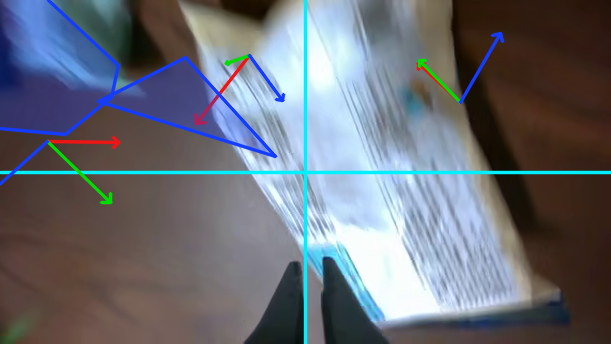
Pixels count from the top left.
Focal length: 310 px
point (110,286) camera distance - 11 inches
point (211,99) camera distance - 8 inches
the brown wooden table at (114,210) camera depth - 9 inches
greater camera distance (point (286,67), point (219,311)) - point (219,311)
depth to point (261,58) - 6 inches
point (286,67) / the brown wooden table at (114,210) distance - 7 inches
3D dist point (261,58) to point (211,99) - 2 inches
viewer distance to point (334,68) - 6 inches
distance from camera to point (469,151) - 6 inches
